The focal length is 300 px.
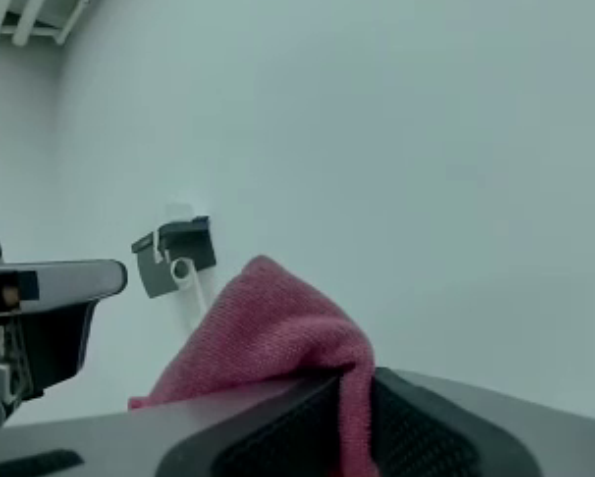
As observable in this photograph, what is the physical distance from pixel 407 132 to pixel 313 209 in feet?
0.676

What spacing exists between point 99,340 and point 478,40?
1.481 metres

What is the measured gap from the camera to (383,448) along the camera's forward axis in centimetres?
9.3

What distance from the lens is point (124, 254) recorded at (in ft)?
3.002

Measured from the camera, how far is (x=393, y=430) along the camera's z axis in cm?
8.8

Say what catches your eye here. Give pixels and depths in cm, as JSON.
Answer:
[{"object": "pink cloth", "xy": [295, 348], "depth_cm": 10.1}]

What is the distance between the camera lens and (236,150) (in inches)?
24.45

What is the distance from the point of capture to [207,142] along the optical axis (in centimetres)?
67.5

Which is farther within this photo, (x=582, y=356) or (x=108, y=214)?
(x=108, y=214)

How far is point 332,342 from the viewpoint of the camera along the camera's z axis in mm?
104

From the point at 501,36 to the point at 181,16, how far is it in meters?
0.871

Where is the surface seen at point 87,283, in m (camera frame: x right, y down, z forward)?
(-0.148, 0.032, 0.194)

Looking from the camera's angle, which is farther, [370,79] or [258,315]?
[370,79]

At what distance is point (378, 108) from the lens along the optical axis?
444 mm

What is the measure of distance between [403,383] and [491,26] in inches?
20.17

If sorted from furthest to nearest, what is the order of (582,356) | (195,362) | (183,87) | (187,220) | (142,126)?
1. (142,126)
2. (183,87)
3. (187,220)
4. (582,356)
5. (195,362)

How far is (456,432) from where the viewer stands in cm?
5.9

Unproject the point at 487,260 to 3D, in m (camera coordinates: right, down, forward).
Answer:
(0.265, 0.033, 0.363)
